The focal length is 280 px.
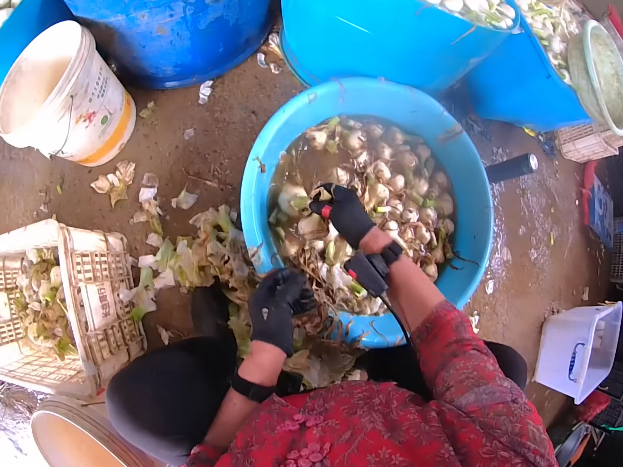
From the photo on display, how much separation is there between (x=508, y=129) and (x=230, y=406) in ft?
3.678

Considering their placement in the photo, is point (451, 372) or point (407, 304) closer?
point (451, 372)

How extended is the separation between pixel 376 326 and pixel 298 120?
1.477ft

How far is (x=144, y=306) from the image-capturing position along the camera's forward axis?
0.602 meters

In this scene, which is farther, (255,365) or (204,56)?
(204,56)

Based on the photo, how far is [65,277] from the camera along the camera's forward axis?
337mm

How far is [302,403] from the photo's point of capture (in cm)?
28.5

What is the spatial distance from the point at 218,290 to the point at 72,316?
1.158 feet

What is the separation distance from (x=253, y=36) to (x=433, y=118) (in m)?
0.537

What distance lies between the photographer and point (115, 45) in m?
0.428

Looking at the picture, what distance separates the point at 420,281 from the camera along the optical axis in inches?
14.47

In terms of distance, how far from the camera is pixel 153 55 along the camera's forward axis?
0.492 meters

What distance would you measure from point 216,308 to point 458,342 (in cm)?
51.4

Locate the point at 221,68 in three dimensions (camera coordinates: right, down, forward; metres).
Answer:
(-0.243, -0.459, 0.649)

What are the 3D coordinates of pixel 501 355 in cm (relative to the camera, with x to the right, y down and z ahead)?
(31.1, 19.6, 34.4)

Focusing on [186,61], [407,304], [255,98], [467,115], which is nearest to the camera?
[407,304]

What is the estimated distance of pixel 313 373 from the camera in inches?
22.46

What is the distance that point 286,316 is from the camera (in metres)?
0.334

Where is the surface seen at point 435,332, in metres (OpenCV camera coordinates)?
(0.167, 0.132, 0.334)

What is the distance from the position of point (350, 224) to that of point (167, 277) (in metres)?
0.441

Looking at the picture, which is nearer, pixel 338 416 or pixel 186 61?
pixel 338 416

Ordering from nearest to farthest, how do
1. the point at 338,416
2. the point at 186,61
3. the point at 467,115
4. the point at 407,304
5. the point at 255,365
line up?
the point at 338,416 → the point at 255,365 → the point at 407,304 → the point at 186,61 → the point at 467,115

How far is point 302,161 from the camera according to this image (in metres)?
0.589
